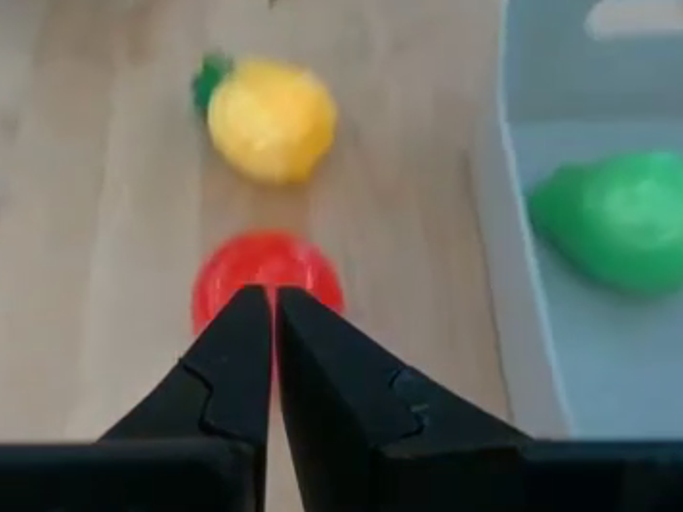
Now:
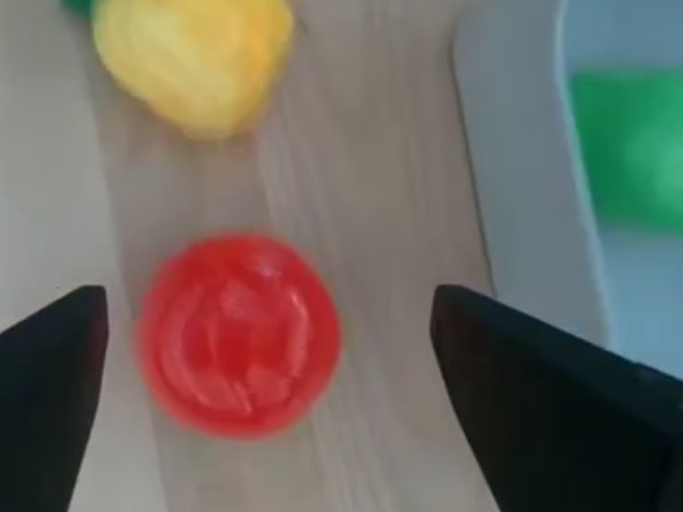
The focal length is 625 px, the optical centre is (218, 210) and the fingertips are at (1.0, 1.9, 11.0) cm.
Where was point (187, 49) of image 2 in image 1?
[257, 112]
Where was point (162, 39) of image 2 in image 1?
[243, 107]
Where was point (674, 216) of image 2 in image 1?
[628, 253]
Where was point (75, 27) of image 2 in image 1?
[199, 124]
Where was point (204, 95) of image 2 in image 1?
[263, 139]
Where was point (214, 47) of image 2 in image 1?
[274, 110]
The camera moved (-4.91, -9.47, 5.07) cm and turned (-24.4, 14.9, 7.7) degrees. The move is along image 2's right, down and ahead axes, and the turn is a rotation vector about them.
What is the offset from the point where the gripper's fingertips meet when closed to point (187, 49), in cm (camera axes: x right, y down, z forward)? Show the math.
In image 1: (257, 112)
Lens distortion: small
With the camera's turn undone = (257, 112) rotated by (24.4, -14.9, -7.7) degrees = (45, -201)
Parallax in y = -201 − 49 = -250 px
Pixels from centre = -201 − 210 = -411 px
Depth = (focal length × move down − pixels from centre × move ahead) / parallax = (625 × (-9.47) − (-411) × 5.07) / (-250) = (-5918.75 − (-2083.77)) / (-250) = -3834.98 / (-250) = 15.3 cm
Right of the camera = (x − centre x) × depth / focal length = (187 − 218) × 15.3 / 625 = -0.8 cm
Down from the camera = (y − centre y) × depth / focal length = (49 − 210) × 15.3 / 625 = -3.9 cm
From the fingertips = (right, down, depth) − fingertips = (-0.8, -3.9, 15.3) − (1.0, 1.9, 11.0) = (-1.8, -5.8, 4.3) cm
Would the fingertips close on that exact spot? no
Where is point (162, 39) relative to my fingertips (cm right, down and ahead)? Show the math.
In image 1: (243, 107)
Lens distortion: small
With the camera's turn undone = (243, 107) rotated by (24.4, -14.9, -7.7) degrees = (26, -208)
Parallax in y = -208 − 39 = -247 px
Pixels from centre = -208 − 210 = -418 px
Depth = (focal length × move down − pixels from centre × move ahead) / parallax = (625 × (-9.47) − (-418) × 5.07) / (-247) = (-5918.75 − (-2119.26)) / (-247) = -3799.49 / (-247) = 15.4 cm
Right of the camera = (x − centre x) × depth / focal length = (162 − 218) × 15.4 / 625 = -1.4 cm
Down from the camera = (y − centre y) × depth / focal length = (39 − 210) × 15.4 / 625 = -4.2 cm
From the fingertips = (right, down, depth) − fingertips = (-1.4, -4.2, 15.4) − (1.0, 1.9, 11.0) = (-2.4, -6.1, 4.4) cm
Would the fingertips close on that exact spot? no
